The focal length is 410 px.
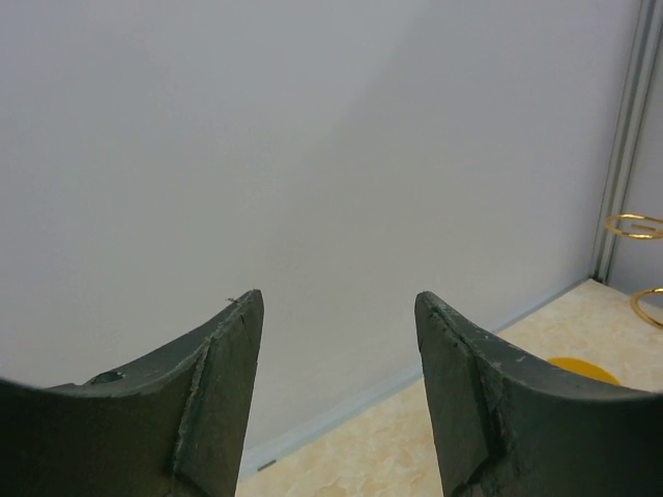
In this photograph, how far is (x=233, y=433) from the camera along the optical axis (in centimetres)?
11.0

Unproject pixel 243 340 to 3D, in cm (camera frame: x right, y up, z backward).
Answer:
(-2.8, -2.7, -12.2)

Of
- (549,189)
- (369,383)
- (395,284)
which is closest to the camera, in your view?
(395,284)

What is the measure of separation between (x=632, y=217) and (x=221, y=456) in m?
0.881

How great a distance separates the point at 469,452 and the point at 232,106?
372 millimetres

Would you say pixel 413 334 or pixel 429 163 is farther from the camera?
pixel 413 334

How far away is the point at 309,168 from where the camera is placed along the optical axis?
44.9 centimetres

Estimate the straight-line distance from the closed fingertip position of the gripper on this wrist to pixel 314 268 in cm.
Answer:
35.2

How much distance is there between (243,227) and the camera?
0.436 metres

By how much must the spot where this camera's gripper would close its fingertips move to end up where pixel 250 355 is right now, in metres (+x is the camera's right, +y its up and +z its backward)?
(-0.029, -0.015, 0.020)

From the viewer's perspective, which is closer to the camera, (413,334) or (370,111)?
(370,111)

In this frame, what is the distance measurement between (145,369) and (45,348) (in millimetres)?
391

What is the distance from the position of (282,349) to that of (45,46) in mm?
387

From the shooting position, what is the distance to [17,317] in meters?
0.359

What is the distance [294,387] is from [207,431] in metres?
0.488

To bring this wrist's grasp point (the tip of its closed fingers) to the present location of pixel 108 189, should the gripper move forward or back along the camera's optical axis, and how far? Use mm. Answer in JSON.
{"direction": "forward", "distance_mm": 210}

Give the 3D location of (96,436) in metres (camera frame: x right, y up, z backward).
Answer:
(-0.032, -0.025, -0.053)

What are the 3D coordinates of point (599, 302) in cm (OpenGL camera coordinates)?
(48.2, -9.9, -73.6)

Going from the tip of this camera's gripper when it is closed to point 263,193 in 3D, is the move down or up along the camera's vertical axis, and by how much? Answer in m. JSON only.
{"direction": "up", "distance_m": 0.079}

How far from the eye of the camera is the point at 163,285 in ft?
1.361

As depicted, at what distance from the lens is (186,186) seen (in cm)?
39.2

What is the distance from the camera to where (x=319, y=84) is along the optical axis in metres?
0.420

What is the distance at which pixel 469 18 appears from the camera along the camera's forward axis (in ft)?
1.574

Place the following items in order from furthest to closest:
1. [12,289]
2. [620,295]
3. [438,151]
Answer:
[620,295] > [438,151] > [12,289]

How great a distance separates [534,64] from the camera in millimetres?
558

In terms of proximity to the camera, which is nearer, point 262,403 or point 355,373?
point 262,403

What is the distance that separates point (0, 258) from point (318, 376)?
0.384 metres
